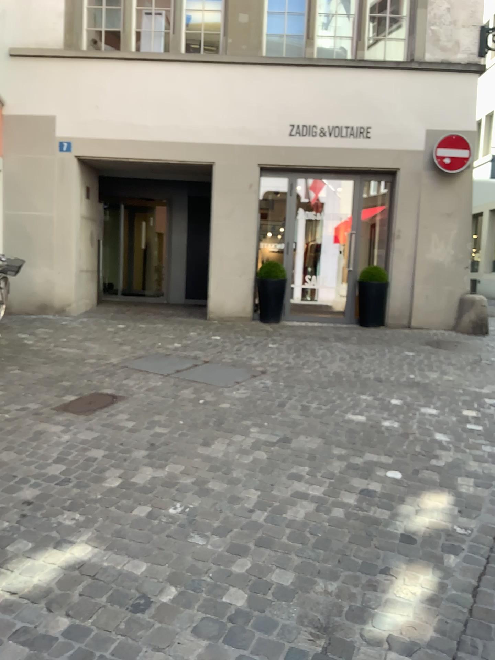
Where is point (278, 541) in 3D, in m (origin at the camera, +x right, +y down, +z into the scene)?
(0.13, 0.96, 2.48)

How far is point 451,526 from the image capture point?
268cm

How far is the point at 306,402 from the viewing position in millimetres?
4574

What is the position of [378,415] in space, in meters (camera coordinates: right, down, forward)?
(1.00, 0.67, 4.26)

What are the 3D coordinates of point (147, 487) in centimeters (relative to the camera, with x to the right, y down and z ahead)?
(-54, 85, 295)

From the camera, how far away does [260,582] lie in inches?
86.3

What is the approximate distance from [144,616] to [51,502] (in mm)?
1012

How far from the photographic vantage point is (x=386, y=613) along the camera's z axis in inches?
80.0

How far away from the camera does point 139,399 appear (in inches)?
178

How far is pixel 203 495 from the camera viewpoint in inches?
114

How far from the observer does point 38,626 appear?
1.94 meters

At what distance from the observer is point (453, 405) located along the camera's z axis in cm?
452

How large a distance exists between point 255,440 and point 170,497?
3.14 feet

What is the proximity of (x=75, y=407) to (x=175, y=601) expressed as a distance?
244 cm

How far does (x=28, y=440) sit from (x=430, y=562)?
2.51m

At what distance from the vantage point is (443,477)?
3.20 meters

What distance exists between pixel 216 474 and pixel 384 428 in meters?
1.43
